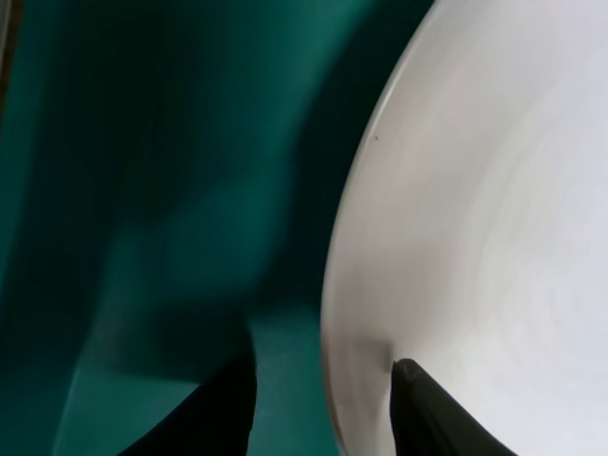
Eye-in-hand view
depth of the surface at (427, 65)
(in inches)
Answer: I'd estimate 3.0 in.
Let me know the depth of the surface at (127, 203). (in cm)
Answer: 8.0 cm from the camera.
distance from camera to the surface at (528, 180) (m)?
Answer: It's roughly 0.089 m from the lens.
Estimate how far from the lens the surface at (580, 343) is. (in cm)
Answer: The depth is 10.9 cm.
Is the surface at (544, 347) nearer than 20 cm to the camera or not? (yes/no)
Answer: yes
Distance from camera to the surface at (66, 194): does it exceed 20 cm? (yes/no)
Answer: no
